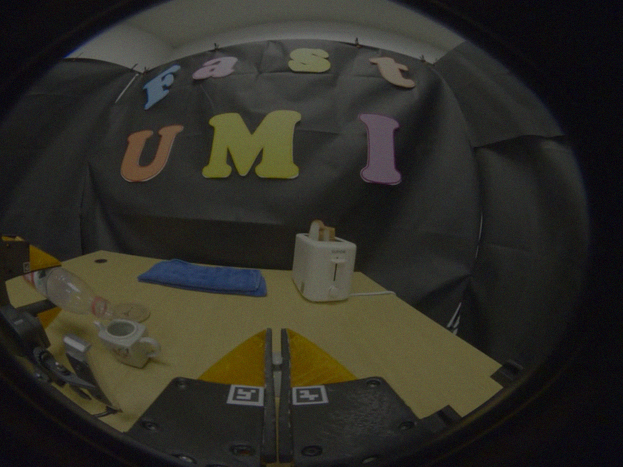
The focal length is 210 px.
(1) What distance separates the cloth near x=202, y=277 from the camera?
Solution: 50cm
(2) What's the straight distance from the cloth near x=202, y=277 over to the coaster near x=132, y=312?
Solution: 24cm
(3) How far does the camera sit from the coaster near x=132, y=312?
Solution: 27cm
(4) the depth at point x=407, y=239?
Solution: 69cm
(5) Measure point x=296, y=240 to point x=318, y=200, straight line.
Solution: 16cm
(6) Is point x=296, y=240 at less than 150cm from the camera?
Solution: Yes
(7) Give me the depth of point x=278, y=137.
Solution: 66cm
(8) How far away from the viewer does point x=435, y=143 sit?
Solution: 63cm
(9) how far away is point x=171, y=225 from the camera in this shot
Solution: 67cm
